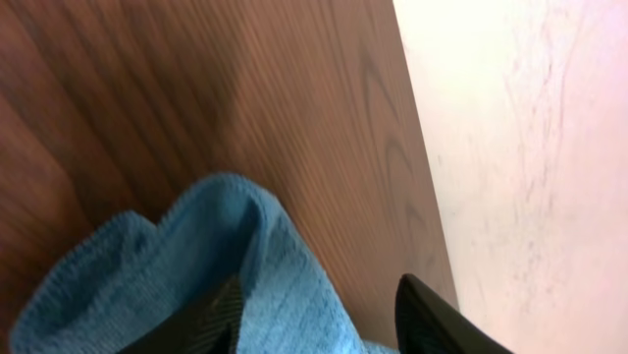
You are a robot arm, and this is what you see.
| the cloth at (142,266) lateral offset from the jaws (centimetres) | left by 6 |
| fingers to the cloth at (142,266) forward along the approach axis (centimetres) | 2 |
